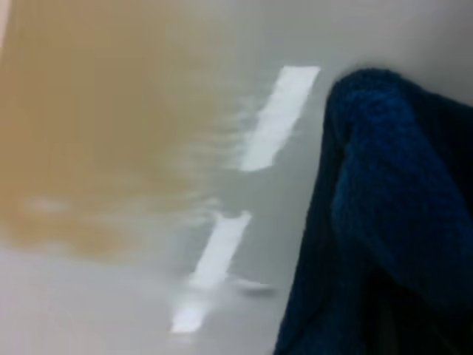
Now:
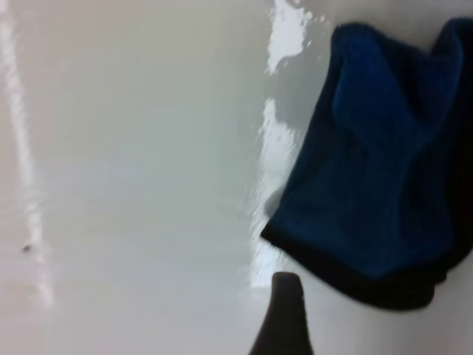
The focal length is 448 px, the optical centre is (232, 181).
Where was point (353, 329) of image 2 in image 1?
out of view
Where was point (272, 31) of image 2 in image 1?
out of view
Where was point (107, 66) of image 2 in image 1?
out of view
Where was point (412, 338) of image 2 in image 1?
out of view
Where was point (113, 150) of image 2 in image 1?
out of view
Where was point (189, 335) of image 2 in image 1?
out of view
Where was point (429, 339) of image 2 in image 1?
out of view
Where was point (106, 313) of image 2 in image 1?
out of view
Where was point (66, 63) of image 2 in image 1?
out of view
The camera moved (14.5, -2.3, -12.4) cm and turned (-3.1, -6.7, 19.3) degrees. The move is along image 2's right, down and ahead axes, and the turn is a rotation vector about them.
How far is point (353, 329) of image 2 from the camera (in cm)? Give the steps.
In image 1: out of view, so can't triangulate
Depth ≈ 26.0 cm
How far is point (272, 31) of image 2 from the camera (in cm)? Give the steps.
In image 1: out of view, so can't triangulate
Depth ≈ 19.8 cm
